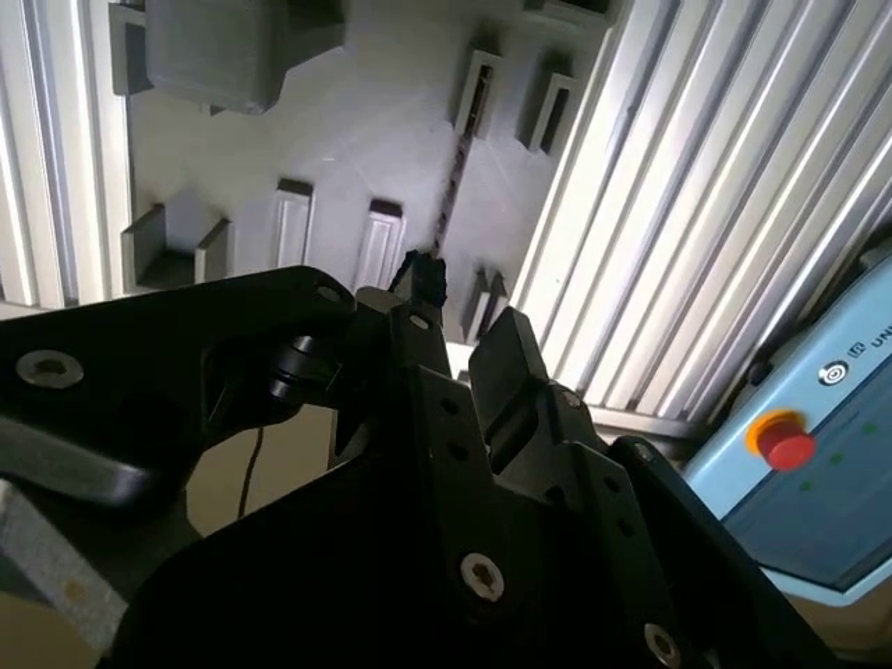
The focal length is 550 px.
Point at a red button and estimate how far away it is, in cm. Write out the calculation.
Pixel: (785, 445)
Endpoints: (766, 426), (804, 463)
Size in pixels = √((804 - 766)² + (463 - 426)²) = 53 px
Physical size ≈ 3.0 cm
Depth = focal length × physical size / size in pixels = 550 × 3.0 / 53 = 31.1 cm
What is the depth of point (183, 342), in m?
0.08
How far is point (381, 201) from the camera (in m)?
0.29
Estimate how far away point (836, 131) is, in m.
0.28
